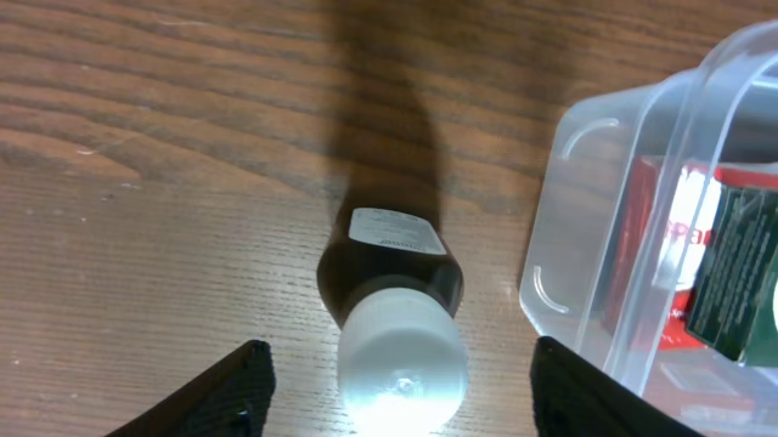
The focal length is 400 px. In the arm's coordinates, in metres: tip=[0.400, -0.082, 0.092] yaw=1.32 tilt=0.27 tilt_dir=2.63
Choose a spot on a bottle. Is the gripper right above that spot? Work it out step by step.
Bottle: at (387, 272)
Where the gripper would land: (388, 358)
Error right in the picture ~ 0.001 m
Error up in the picture ~ 0.012 m
Picture right, in the arm's axes = (cos(yaw), sin(yaw)) = (cos(1.32), sin(1.32)) = (0.248, 0.969)
Picture up, in the arm's axes = (-sin(yaw), cos(yaw)) = (-0.969, 0.248)
Move = error right * picture right + error up * picture up = 0.001 * (0.248, 0.969) + 0.012 * (-0.969, 0.248) = (-0.011, 0.004) m
Goal = tip + move = (0.400, -0.082) + (-0.011, 0.004) = (0.389, -0.078) m
Distance to move = sqrt((-0.011)**2 + 0.004**2) = 0.012 m
Lined up (within 0.02 m)? 0.012 < 0.02, so yes
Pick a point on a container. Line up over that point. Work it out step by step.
Container: at (698, 119)
Where the gripper would land: (388, 358)
Error right in the picture ~ 0.075 m
Error up in the picture ~ 0.057 m
Picture right, in the arm's axes = (cos(yaw), sin(yaw)) = (cos(1.32), sin(1.32)) = (0.248, 0.969)
Picture up, in the arm's axes = (-sin(yaw), cos(yaw)) = (-0.969, 0.248)
Move = error right * picture right + error up * picture up = 0.075 * (0.248, 0.969) + 0.057 * (-0.969, 0.248) = (-0.037, 0.087) m
Goal = tip + move = (0.400, -0.082) + (-0.037, 0.087) = (0.363, 0.005) m
Distance to move = sqrt((-0.037)**2 + 0.087**2) = 0.095 m
Lined up to begin with (within 0.02 m)? 0.095 >= 0.02, so no
